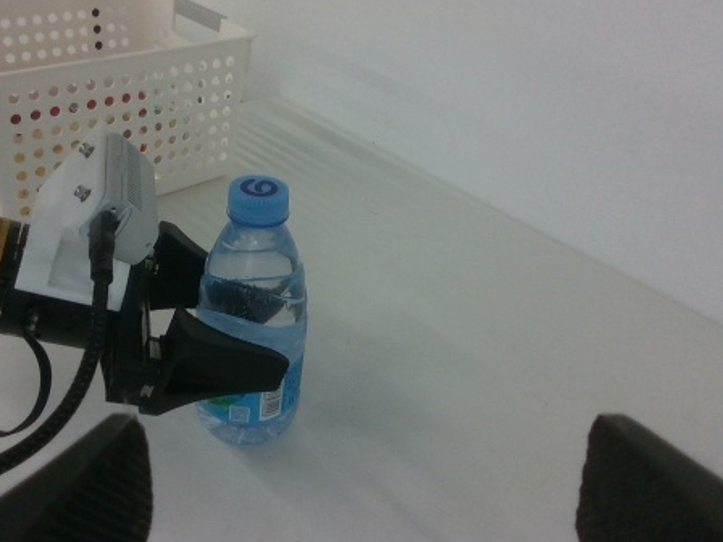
1. which is deeper the spot at [8, 357] or the spot at [522, 263]
Answer in a sentence.
In this photo, of the spot at [8, 357] and the spot at [522, 263], the more distant one is the spot at [522, 263].
2. Which is farther out, the spot at [255, 189] or the spot at [45, 12]? Answer in a sentence.
Of the two, the spot at [255, 189] and the spot at [45, 12], the farther is the spot at [45, 12].
3. What's nearer the camera in this picture, the spot at [63, 525] or the spot at [449, 47]? Answer in a sentence.
Between the spot at [63, 525] and the spot at [449, 47], the one more in the foreground is the spot at [63, 525].
4. Distance of the spot at [255, 189] relative to the spot at [8, 357] (cm)? Answer in a sentence.
The vector from the spot at [8, 357] to the spot at [255, 189] has a length of 23.6 centimetres.
5. How far apart are the spot at [397, 176] and the spot at [63, 525] in real space, point to point (cm)? Answer in a sentence.
The direct distance between the spot at [397, 176] and the spot at [63, 525] works out to 71.8 centimetres.
6. So how far away from us is the spot at [397, 176] in this picture (cm)? Answer in a sentence.
The spot at [397, 176] appears at a camera distance of 78.5 centimetres.
7. How much is the distance from the spot at [45, 12] to the spot at [449, 47] (cm)? Answer in a sentence.
The estimated distance from the spot at [449, 47] to the spot at [45, 12] is 39.1 centimetres.
